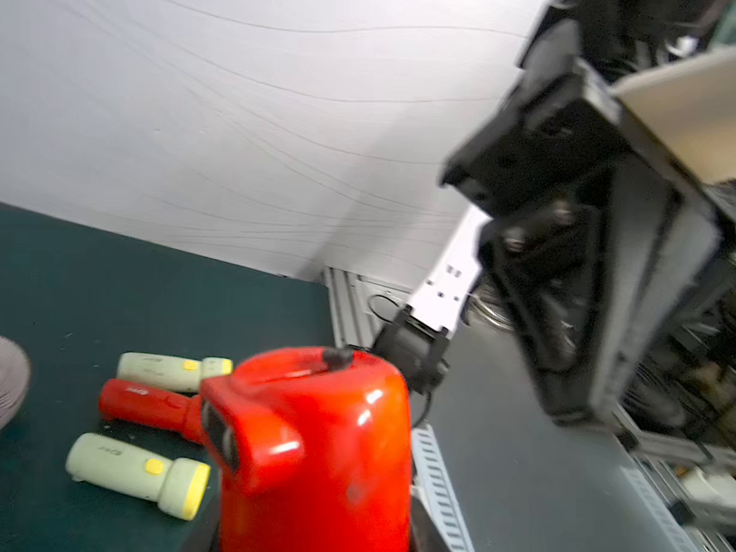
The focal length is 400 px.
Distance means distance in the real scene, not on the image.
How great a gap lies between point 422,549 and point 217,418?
45mm

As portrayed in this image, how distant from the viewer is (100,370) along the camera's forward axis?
417mm

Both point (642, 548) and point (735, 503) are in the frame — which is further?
point (735, 503)

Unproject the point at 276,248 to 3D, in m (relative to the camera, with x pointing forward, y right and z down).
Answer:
(0.749, -0.177, -0.049)

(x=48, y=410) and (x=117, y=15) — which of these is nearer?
(x=48, y=410)

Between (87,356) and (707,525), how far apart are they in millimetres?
872

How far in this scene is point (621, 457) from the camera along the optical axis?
27.91 inches

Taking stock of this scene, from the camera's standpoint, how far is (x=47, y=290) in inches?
18.33

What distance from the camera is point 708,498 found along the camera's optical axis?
0.71 m

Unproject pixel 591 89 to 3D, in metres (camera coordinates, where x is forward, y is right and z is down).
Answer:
(0.155, 0.076, -0.061)

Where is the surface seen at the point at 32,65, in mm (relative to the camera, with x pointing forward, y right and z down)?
(524, -482, -285)

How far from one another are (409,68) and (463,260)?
11.67 inches

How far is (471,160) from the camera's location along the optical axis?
18.2 cm

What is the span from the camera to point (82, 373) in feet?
1.33

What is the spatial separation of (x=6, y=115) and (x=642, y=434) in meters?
1.14

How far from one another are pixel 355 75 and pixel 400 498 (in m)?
0.63

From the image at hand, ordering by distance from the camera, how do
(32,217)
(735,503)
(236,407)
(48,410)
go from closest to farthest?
1. (236,407)
2. (48,410)
3. (32,217)
4. (735,503)

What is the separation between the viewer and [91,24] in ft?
1.69

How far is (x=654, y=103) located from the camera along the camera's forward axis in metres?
0.15

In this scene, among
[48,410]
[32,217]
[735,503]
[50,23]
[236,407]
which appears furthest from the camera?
[735,503]

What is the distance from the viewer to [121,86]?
559mm

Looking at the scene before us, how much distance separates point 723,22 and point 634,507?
0.64 meters

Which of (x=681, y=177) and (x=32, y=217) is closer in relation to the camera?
(x=681, y=177)
